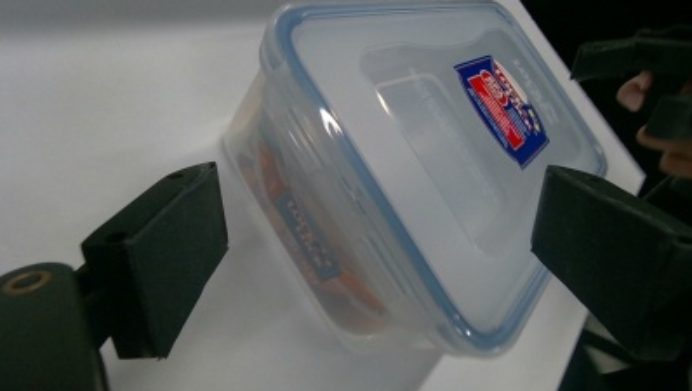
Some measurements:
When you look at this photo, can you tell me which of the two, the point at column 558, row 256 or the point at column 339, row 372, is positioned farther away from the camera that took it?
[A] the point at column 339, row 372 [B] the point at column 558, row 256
A
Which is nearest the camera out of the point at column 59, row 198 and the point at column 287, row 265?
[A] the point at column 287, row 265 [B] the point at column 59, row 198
B
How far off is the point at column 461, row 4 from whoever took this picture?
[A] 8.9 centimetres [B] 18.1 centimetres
B
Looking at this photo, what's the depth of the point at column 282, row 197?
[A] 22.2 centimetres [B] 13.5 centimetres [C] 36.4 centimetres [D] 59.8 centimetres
B
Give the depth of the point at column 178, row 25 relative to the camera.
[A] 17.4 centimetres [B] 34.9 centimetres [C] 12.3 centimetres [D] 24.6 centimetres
A
